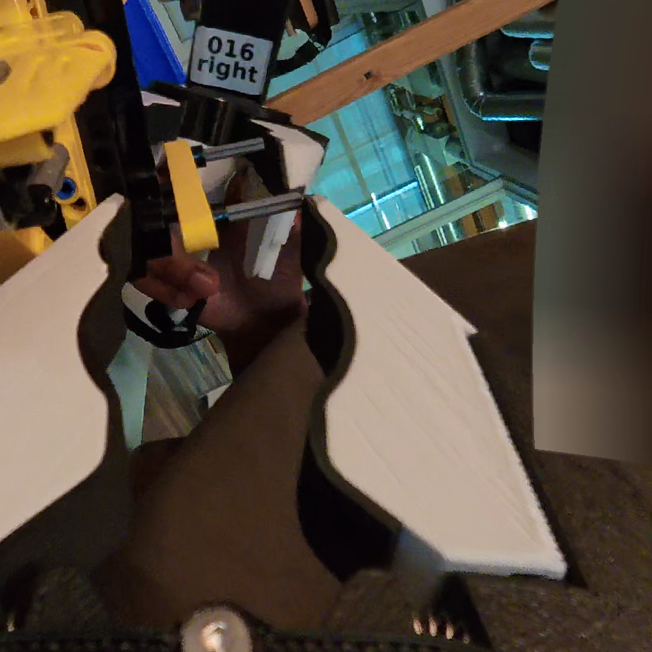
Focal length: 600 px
Query: Where along the depth axis is pixel <274, 342>, counting from the camera in cm?
Result: about 35.7 cm
Query: From where the camera stands, is pixel <476, 362> or pixel <173, 524> closer?
Result: pixel <476, 362>
Query: If I'm looking through this camera, how far away is pixel <13, 301> in cm?
Result: about 9.2 cm
Query: How far is pixel <173, 524> away from pixel <476, 362> in cm?
Result: about 21.8 cm
Query: Pixel <13, 301> to pixel <274, 342>, how far in cm?
Result: about 26.6 cm
